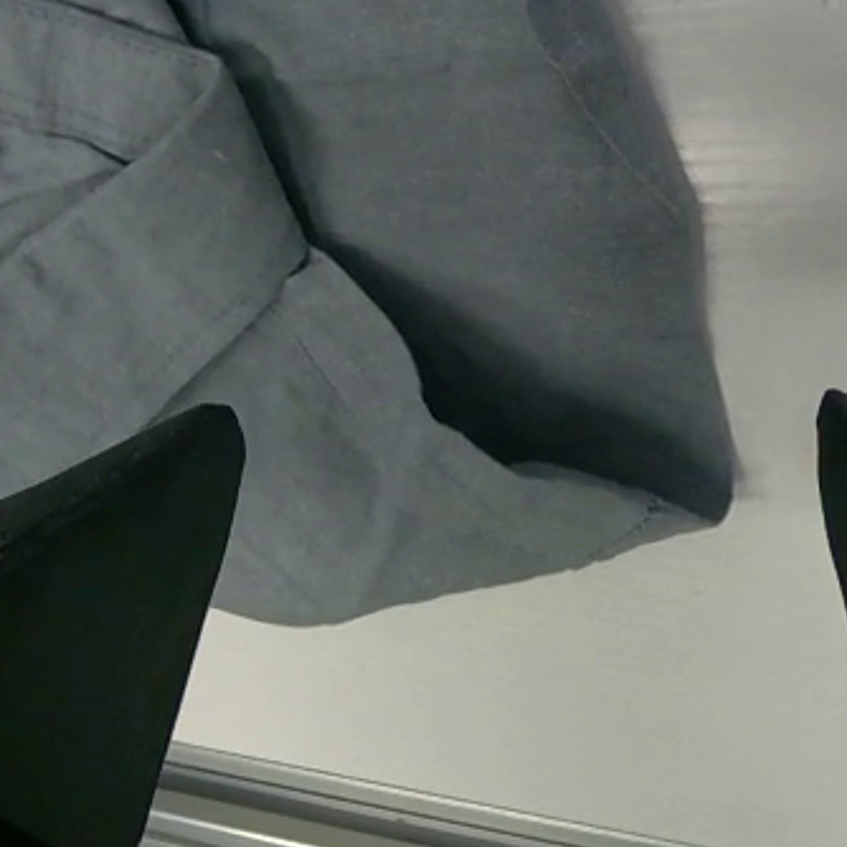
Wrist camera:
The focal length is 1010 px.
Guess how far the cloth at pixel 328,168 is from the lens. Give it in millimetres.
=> Approx. 226 mm.
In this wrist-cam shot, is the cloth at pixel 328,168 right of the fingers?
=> No.
